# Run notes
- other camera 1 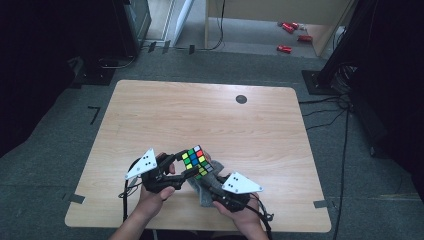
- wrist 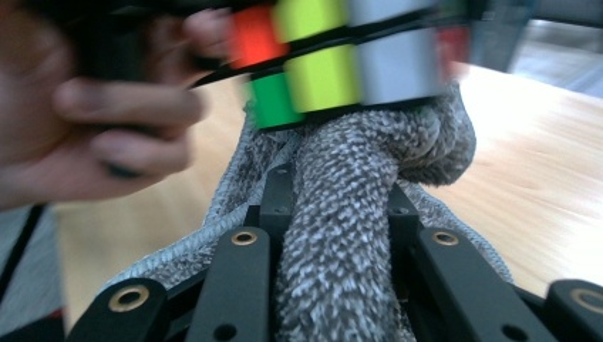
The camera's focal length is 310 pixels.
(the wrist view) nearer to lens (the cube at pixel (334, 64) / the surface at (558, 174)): cube at pixel (334, 64)
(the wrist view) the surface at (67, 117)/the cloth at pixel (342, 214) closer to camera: cloth at pixel (342, 214)
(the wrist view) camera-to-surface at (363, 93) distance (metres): 0.080
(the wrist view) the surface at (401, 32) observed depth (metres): 0.072
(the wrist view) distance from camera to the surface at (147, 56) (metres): 0.154
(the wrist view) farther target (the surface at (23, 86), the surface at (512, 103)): surface at (512, 103)
